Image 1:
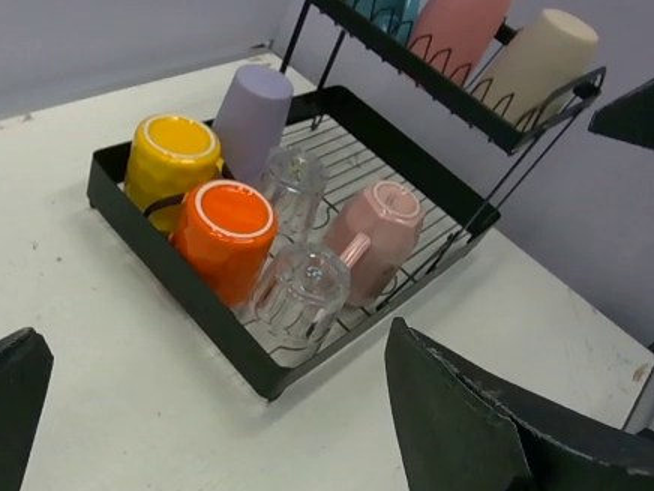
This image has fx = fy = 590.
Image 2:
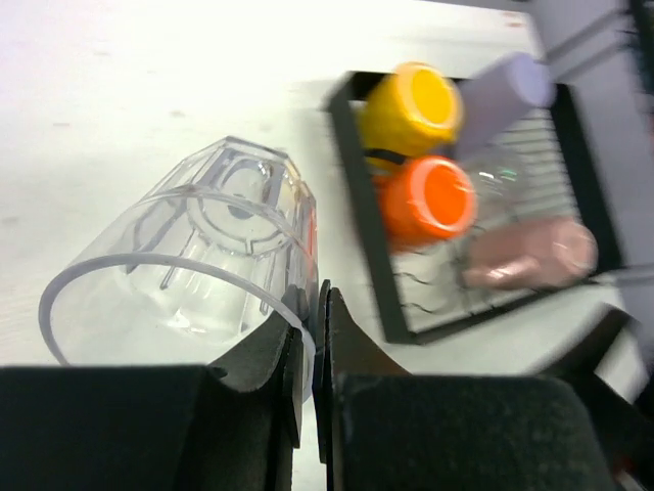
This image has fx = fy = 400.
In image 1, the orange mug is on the left.
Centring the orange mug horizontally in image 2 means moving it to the left.
